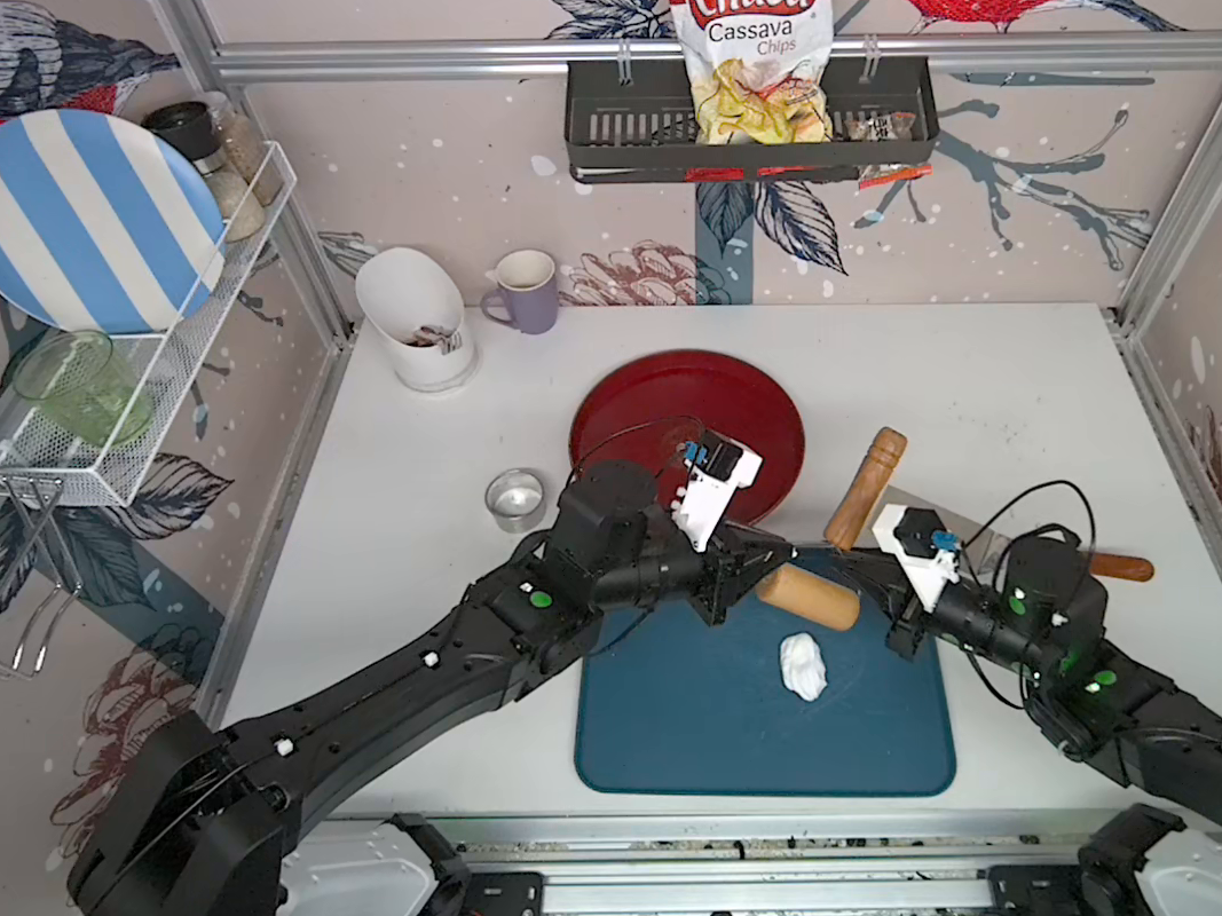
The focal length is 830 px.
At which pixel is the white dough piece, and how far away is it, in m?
(803, 668), 0.873 m
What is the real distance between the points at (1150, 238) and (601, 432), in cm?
81.9
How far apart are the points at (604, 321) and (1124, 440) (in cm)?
74.0
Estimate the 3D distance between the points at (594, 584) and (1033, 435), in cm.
72.3
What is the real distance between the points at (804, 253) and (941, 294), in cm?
22.6
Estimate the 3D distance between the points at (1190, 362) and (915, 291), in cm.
38.3
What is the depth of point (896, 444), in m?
0.75
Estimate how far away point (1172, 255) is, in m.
1.18
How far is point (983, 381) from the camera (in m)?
1.17
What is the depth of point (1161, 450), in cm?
109.3
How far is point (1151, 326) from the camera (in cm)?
125.6
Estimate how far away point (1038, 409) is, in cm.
113.6
